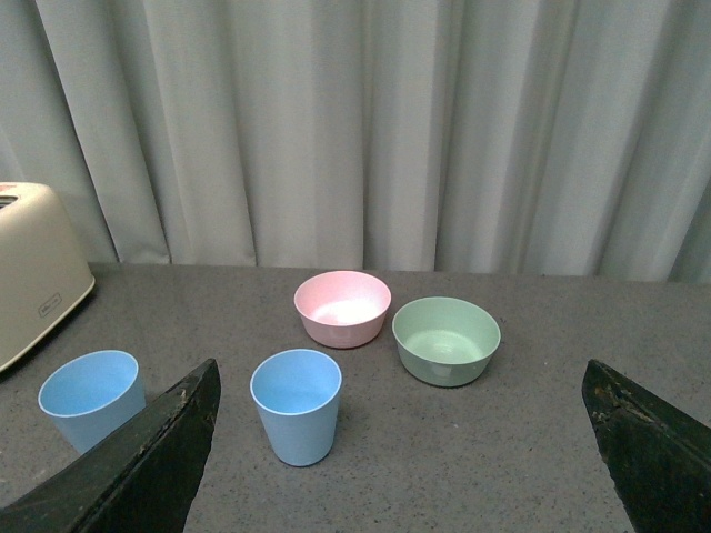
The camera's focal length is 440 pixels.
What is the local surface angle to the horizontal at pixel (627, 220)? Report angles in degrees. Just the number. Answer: 88
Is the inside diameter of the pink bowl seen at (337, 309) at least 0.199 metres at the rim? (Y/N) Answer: N.
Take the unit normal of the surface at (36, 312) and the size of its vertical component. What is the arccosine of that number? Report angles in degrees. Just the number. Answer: 88
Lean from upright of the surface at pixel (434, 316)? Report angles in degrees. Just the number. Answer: 21
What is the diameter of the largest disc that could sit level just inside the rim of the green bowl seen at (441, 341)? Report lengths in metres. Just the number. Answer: 0.115
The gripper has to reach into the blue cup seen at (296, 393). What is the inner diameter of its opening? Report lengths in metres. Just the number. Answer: 0.071
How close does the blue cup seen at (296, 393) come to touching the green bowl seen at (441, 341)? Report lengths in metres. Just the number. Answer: 0.093
